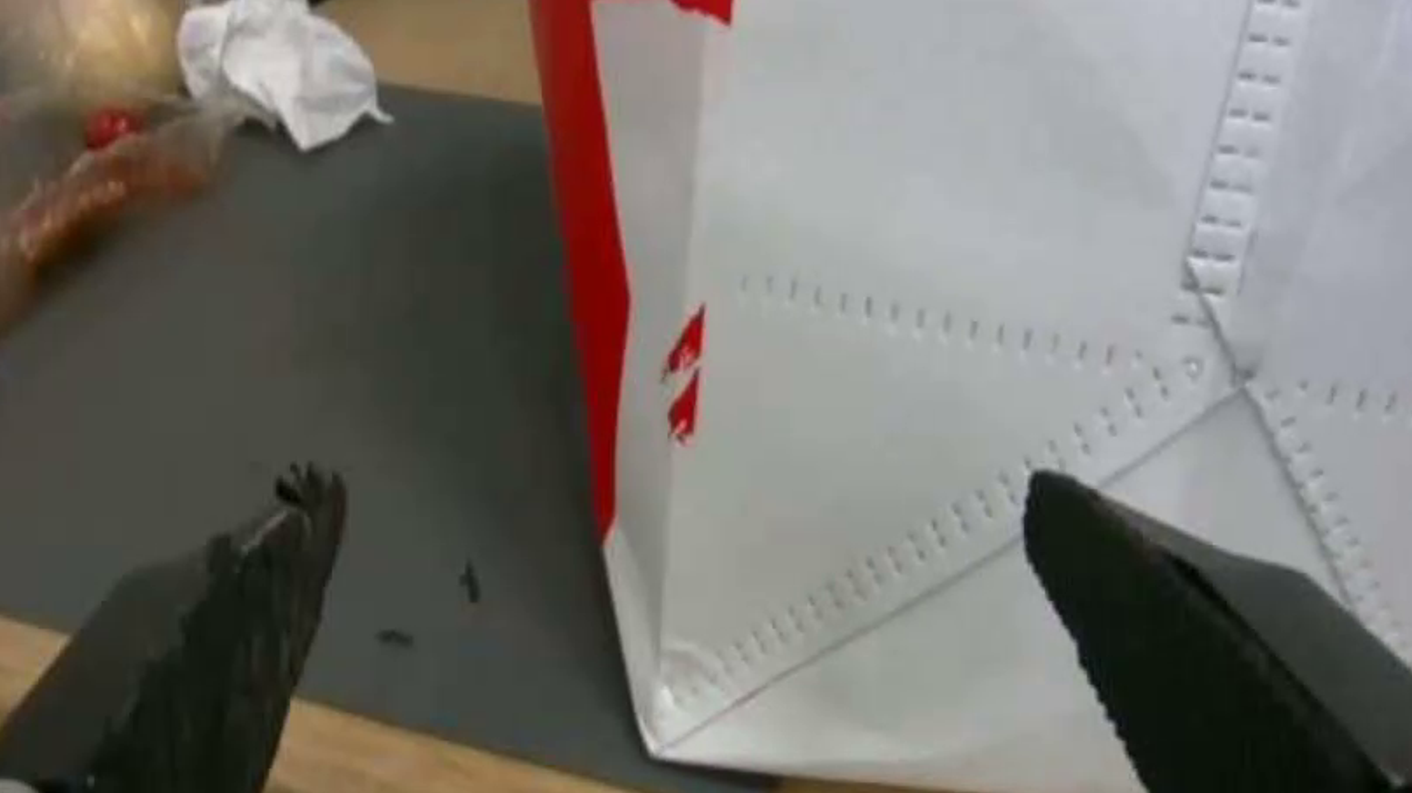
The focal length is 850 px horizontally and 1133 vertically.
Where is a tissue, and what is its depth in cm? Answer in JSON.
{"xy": [256, 51], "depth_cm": 48.7}
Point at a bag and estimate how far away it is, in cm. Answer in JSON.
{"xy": [967, 186], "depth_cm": 15.9}
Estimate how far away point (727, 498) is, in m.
0.192
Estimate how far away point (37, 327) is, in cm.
35.2
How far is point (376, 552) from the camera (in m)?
0.270
